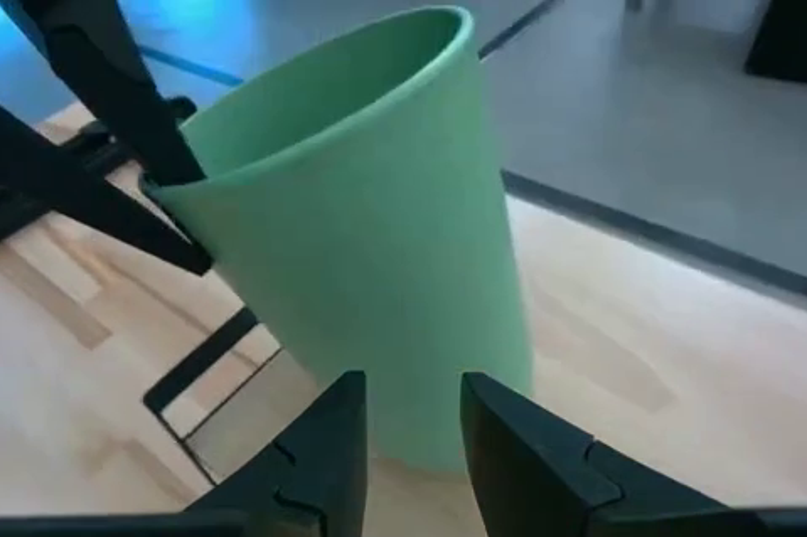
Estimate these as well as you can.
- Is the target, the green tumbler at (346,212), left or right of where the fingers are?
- Going by the photo, left.
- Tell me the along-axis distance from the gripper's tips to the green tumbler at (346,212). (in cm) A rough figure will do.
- About 1 cm along the axis.
